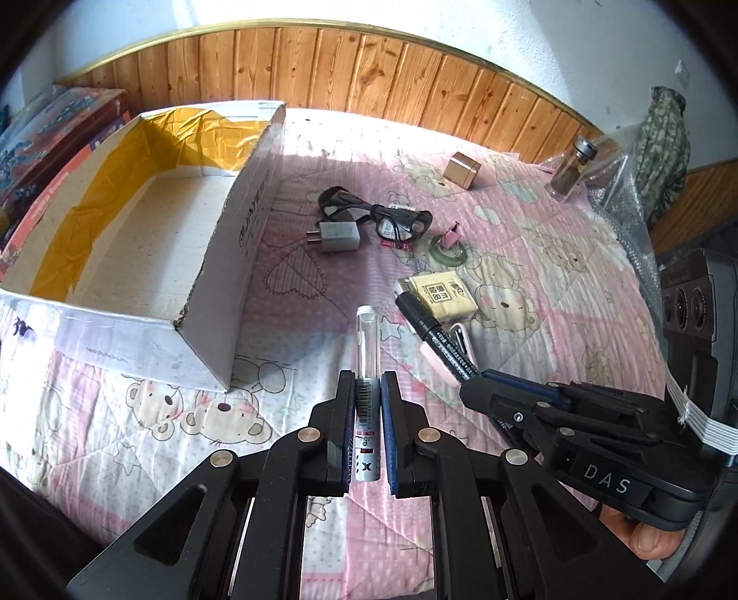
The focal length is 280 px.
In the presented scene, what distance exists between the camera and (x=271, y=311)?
258mm

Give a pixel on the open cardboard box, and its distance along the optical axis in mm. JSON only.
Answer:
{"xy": [139, 231], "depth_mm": 271}

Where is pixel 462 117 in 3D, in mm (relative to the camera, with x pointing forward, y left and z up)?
(562, -241, 465)

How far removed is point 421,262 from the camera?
1.088ft

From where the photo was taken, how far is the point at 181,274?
0.840ft

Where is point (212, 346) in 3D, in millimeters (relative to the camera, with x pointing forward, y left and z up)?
(163, 97, -26)

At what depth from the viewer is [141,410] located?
17.8cm

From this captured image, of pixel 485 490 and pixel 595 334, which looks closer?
pixel 485 490

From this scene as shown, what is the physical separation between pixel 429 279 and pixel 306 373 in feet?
0.499

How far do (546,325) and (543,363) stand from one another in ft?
0.197

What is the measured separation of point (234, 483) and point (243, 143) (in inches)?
15.34

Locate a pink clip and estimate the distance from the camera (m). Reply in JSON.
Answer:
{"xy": [452, 235], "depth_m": 0.323}

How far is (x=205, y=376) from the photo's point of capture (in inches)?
6.84

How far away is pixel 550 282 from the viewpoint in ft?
1.213

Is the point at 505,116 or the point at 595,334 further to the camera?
the point at 505,116

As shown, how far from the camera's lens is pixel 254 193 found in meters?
0.224

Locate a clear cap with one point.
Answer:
(368, 351)

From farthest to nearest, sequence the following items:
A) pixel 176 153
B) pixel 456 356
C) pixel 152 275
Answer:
pixel 176 153, pixel 152 275, pixel 456 356

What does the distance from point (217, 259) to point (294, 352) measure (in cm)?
11.6

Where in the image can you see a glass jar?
[570, 171]

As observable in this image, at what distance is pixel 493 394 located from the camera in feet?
0.441

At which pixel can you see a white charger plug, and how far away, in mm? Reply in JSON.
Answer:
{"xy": [339, 237], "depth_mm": 300}
